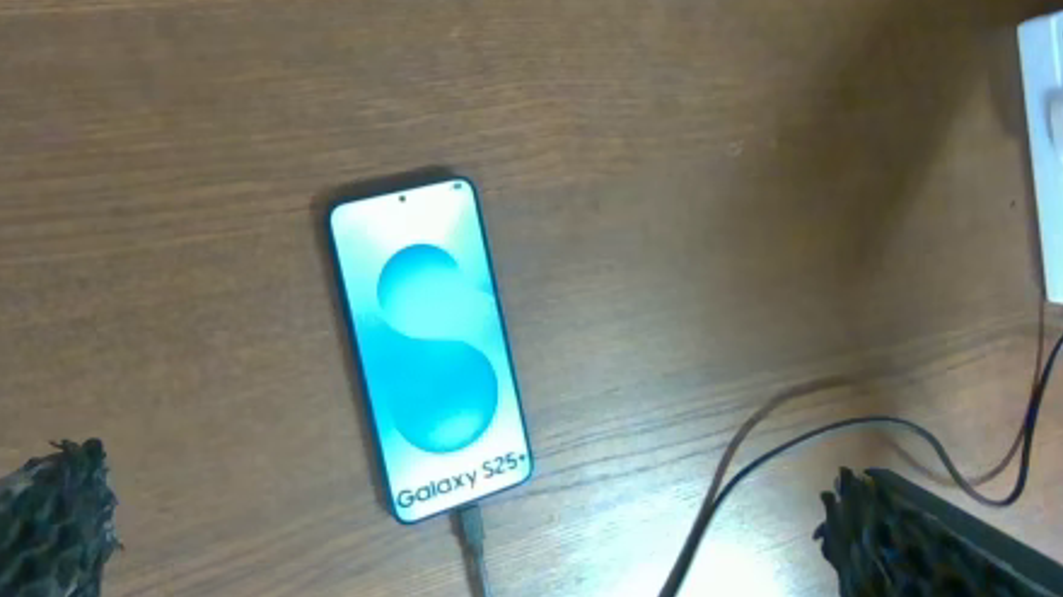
Operator: Before I do anything, I need to know how wide the phone at column 411, row 240 is.
Robot: 7.4 cm
Operator: Could you estimate how far the phone at column 411, row 240 is from the camera?
Robot: 37.6 cm
Operator: Longest side of the phone at column 411, row 240 — how long?
Robot: 15.6 cm
